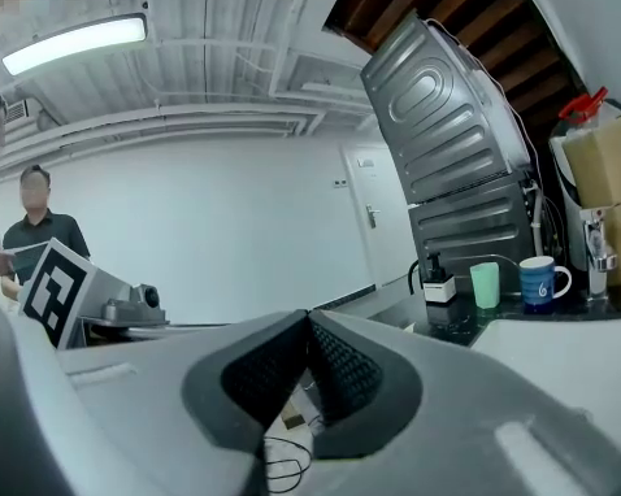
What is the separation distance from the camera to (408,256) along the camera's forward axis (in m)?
2.729

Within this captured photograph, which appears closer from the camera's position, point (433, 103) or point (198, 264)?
point (433, 103)

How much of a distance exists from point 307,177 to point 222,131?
3.621 ft

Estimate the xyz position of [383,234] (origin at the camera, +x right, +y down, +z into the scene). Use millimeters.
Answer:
(1006, -171, 2593)

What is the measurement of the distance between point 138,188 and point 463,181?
2.569 m

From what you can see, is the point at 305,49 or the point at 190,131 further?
the point at 190,131

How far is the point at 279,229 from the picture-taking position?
2090mm

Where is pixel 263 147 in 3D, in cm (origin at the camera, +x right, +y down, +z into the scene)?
(-57.1, -117.9, 208.8)

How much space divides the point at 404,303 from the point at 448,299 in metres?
0.129

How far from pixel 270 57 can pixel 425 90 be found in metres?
1.587

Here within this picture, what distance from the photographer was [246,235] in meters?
1.961

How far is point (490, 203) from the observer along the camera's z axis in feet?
1.720

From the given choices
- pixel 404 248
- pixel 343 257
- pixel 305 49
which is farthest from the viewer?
pixel 404 248

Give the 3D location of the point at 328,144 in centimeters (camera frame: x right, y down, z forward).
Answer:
(23.9, -139.6, 241.6)

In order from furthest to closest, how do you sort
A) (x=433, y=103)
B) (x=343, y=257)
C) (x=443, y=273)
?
(x=343, y=257)
(x=433, y=103)
(x=443, y=273)

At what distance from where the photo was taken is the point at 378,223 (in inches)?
101.47

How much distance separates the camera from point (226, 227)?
1.896m

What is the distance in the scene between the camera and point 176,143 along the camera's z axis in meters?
1.715

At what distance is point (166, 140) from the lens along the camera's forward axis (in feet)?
5.497

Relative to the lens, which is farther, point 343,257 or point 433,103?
point 343,257

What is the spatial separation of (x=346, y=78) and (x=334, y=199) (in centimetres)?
144.4

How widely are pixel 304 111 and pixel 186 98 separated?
131.2cm

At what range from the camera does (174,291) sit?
1.693 meters
